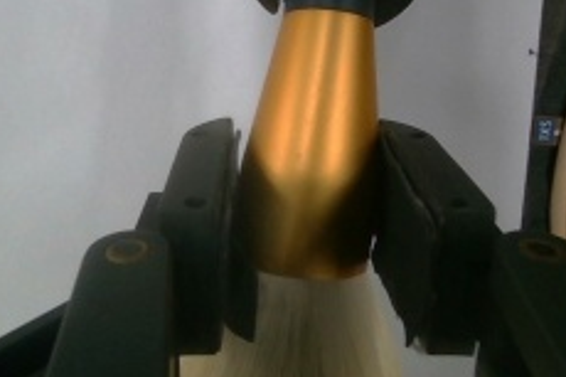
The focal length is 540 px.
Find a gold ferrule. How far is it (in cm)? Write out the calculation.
Pixel: (306, 176)
Edges: (300, 277), (317, 11)
Apparent size = √((317 - 300)² + (277 - 11)²) = 267 px
Actual size ≈ 4.0 cm
Distance from the camera = focal length × actual size / apparent size = 540 × 4.0 / 267 = 8.1 cm
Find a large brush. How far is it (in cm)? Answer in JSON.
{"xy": [313, 375], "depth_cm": 7.5}
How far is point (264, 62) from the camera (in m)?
0.167
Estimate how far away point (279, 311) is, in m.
0.077
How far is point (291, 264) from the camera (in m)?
0.078
